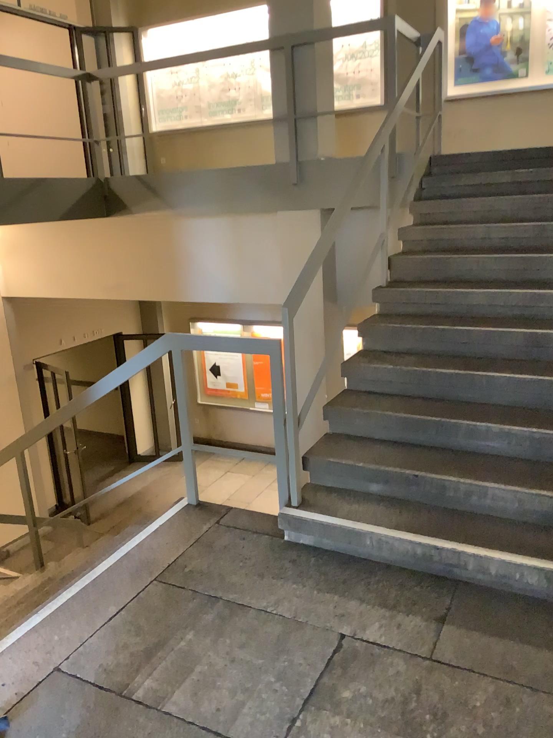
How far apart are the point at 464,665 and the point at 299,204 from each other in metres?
3.44

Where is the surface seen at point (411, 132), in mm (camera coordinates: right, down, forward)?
(1023, -1707, 4570)

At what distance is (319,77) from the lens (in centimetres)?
455

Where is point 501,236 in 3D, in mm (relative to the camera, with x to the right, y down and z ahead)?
(1476, -812, 3988)

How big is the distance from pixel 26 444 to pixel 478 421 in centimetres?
273

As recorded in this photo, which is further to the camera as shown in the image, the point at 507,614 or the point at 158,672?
the point at 507,614

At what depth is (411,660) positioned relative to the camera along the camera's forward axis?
2092 mm

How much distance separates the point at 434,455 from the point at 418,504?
0.26 meters

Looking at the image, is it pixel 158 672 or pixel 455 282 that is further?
pixel 455 282

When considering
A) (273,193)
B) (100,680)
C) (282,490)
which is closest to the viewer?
(100,680)

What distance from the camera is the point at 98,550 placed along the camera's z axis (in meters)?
3.04

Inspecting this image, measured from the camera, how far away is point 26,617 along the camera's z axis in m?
2.60

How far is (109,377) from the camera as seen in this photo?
10.9 feet

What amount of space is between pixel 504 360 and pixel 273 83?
2.90 m

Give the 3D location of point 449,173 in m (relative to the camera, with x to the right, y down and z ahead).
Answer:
(1.32, -1.43, 4.64)

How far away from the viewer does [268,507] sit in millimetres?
3105

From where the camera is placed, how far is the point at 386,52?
4.25 m

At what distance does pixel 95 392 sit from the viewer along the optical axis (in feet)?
11.1

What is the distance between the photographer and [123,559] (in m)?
2.76

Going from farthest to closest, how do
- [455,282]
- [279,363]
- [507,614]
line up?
[455,282]
[279,363]
[507,614]

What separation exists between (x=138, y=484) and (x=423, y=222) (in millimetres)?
2670

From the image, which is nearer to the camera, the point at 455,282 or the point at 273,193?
the point at 455,282

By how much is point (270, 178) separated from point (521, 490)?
3262 mm
